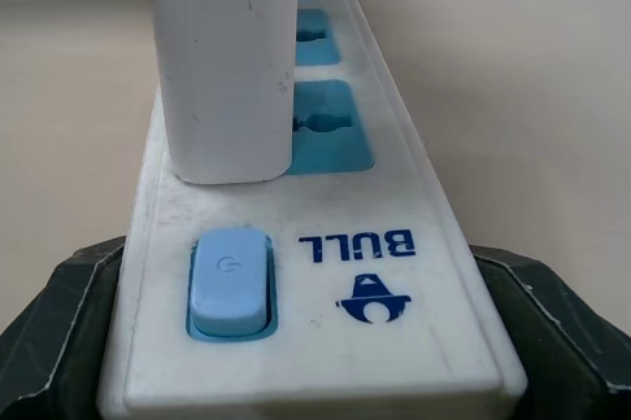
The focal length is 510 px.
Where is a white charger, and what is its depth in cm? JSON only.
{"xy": [225, 39], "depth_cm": 7.3}
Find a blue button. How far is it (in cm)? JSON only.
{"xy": [227, 283], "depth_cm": 6.8}
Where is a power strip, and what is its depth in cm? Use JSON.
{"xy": [384, 285], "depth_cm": 7.1}
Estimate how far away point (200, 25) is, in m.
0.071
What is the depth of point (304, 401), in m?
0.063
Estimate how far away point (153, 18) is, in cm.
7.5
